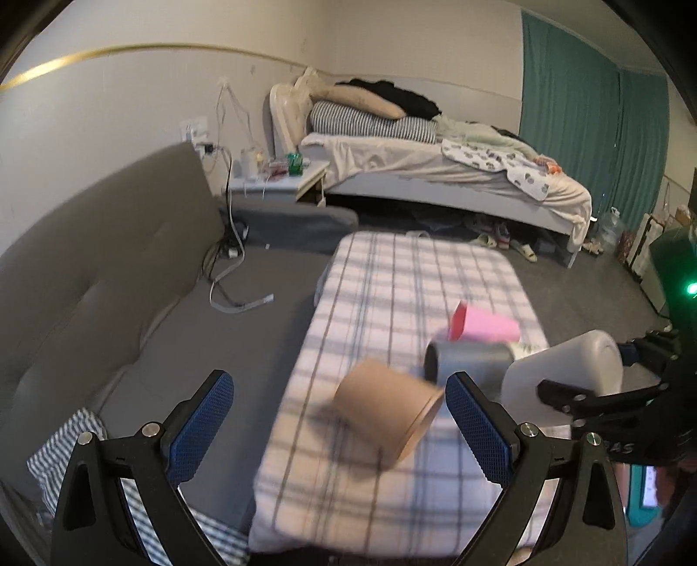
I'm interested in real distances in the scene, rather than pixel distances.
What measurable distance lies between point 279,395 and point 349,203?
1.638 meters

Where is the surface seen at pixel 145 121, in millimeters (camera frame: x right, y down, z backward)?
(-647, -596, -573)

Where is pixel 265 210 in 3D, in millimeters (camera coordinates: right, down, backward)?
(-262, -319, -913)

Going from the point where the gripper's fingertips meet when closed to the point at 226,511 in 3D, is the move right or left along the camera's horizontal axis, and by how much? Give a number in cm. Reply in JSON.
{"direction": "left", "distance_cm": 20.0}

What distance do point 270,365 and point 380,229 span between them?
4.488 feet

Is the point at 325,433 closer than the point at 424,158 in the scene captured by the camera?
Yes

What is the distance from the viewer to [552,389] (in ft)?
0.433

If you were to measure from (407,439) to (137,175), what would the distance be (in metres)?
0.859

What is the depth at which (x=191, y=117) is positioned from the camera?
0.768 metres

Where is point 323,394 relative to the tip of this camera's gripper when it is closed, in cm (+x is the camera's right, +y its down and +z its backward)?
(-1.8, 8.2, -18.3)

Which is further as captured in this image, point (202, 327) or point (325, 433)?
point (202, 327)

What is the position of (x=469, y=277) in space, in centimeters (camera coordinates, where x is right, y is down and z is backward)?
(26.1, -4.1, -48.7)

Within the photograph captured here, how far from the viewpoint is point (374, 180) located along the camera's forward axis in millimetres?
1466

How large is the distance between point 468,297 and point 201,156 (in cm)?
99.6

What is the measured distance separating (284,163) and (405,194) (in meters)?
0.721

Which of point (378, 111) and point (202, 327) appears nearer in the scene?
point (202, 327)

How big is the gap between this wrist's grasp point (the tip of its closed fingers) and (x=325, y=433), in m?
0.184

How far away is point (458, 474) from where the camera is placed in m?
0.224

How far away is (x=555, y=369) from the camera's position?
0.466 ft

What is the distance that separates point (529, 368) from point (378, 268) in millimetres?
365

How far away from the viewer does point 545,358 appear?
0.161 metres

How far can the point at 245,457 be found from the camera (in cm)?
42.7

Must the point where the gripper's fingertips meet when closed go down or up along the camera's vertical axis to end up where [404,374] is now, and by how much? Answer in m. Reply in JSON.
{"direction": "down", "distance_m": 0.040}

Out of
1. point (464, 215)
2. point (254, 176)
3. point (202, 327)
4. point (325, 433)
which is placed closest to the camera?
point (325, 433)

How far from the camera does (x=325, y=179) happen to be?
1506mm

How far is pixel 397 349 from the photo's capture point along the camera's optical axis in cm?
36.4

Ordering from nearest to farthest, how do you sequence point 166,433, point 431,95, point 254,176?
point 166,433 < point 254,176 < point 431,95
